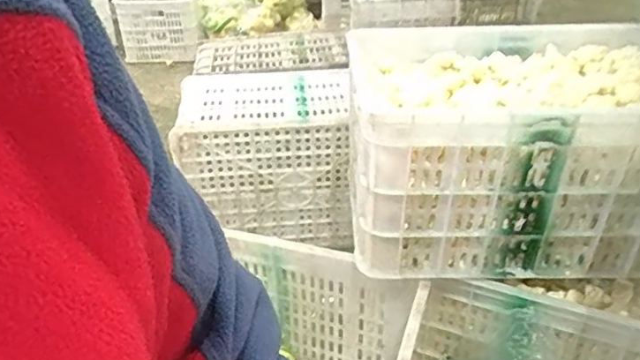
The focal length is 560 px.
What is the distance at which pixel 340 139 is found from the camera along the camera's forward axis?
1.231 meters

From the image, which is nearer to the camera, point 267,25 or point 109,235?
point 109,235

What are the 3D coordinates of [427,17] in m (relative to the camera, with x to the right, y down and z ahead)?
(0.278, -0.421, 1.489)

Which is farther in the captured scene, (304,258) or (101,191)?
(304,258)

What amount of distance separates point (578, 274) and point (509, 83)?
32.4 centimetres

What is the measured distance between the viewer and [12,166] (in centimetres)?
16.4

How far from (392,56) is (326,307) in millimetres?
466

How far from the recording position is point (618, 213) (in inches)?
32.77

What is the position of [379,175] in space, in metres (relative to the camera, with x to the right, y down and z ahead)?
(0.082, -0.006, 0.786)

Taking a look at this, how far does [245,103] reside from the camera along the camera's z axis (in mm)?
1325

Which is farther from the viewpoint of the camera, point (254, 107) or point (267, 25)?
point (267, 25)

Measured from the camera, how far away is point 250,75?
1.495 meters

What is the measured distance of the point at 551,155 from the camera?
76.3 centimetres

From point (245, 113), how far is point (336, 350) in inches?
22.73

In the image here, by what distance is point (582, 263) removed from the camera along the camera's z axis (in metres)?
0.870

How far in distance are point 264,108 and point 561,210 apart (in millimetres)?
719

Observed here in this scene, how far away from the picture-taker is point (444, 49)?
3.385ft

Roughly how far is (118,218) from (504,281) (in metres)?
0.786

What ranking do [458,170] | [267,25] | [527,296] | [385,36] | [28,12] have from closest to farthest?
[28,12] < [458,170] < [527,296] < [385,36] < [267,25]

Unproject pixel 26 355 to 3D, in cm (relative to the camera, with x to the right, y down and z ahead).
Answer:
(-8.5, 5.0, 15.6)

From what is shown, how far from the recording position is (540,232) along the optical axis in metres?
0.835

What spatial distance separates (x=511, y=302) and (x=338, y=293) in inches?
11.05

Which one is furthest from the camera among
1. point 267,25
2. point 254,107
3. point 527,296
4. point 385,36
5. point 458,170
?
point 267,25
